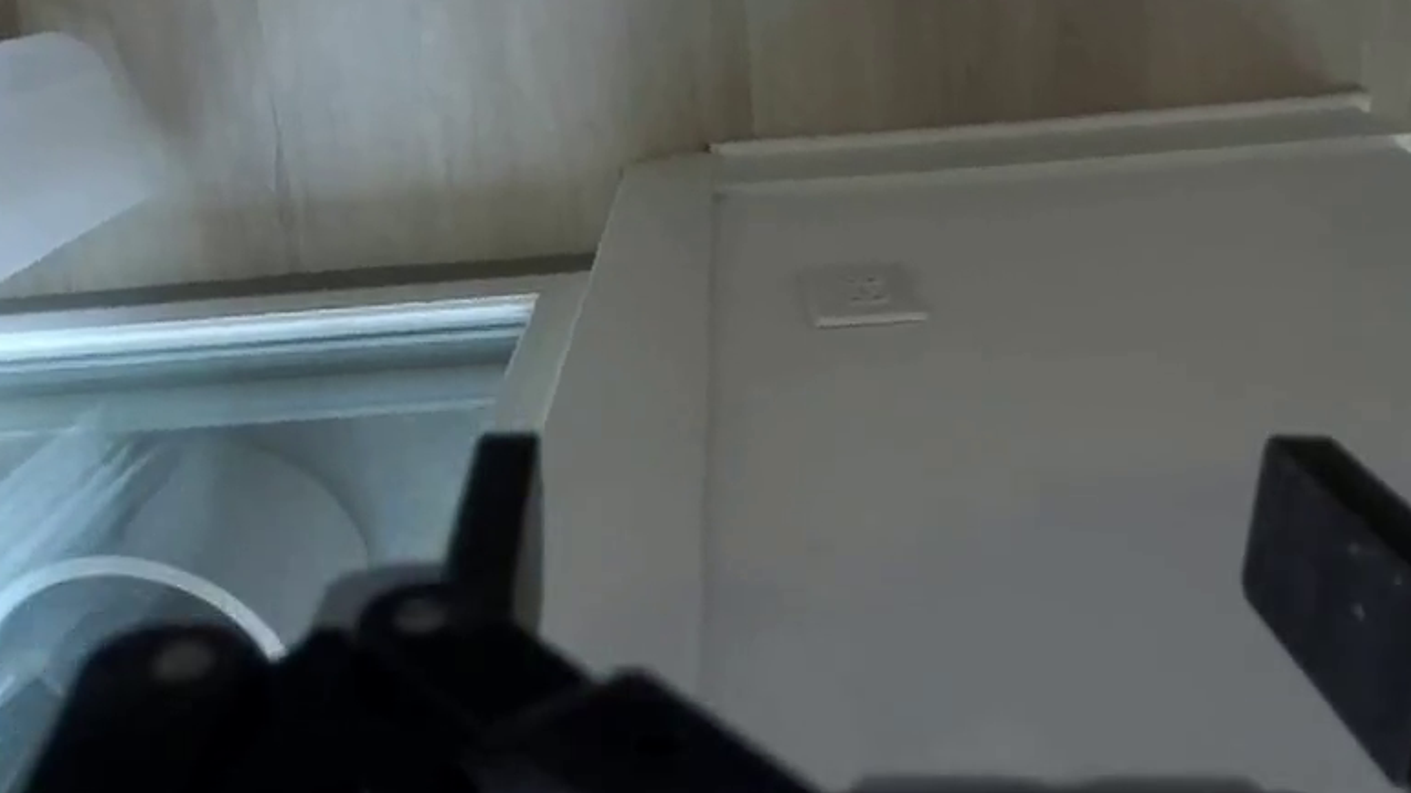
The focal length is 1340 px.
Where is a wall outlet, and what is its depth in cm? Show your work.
Position in the image: (863, 295)
Edge pixels: (802, 298), (917, 291)
Apparent span = √((917 - 802)² + (298 - 291)²) = 115 px
Real span ≈ 7.2 cm
Depth = focal length × real span / apparent span = 1340 × 7.2 / 115 = 83.9 cm
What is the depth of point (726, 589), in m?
0.52
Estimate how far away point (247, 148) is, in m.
1.28
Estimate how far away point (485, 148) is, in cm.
126.9
